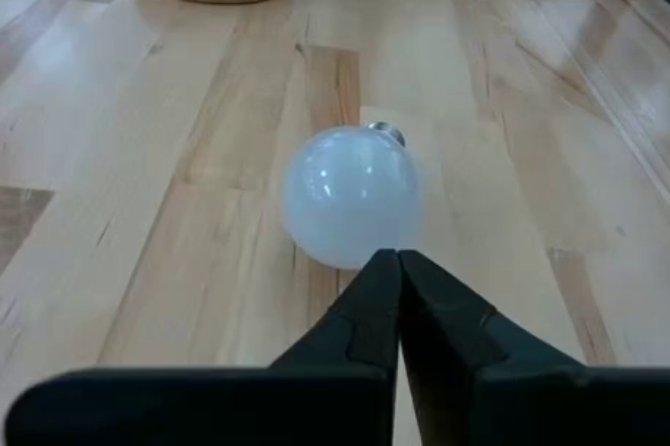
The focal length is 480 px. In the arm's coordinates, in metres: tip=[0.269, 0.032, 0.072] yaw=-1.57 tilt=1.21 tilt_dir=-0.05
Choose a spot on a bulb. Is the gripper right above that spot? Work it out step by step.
Bulb: pixel (353, 199)
Spot straight below the gripper: (352, 418)
Error right in the image ≈ -0.008 m
Error up in the image ≈ 0.050 m
Image right, in the arm's axes = (cos(yaw), sin(yaw)) = (cos(-1.57), sin(-1.57)) = (0.001, -1.000)
Image up, in the arm's axes = (-sin(yaw), cos(yaw)) = (1.000, 0.001)
Move = error right * image right + error up * image up = -0.008 * (0.001, -1.000) + 0.050 * (1.000, 0.001) = (0.050, 0.008) m
New position = tip + move = (0.269, 0.032) + (0.050, 0.008) = (0.319, 0.040) m
Distance to move = sqrt(0.050^2 + 0.008^2) = 0.051 m
Lined up (within 0.02 m)? 0.051 >= 0.02, so no
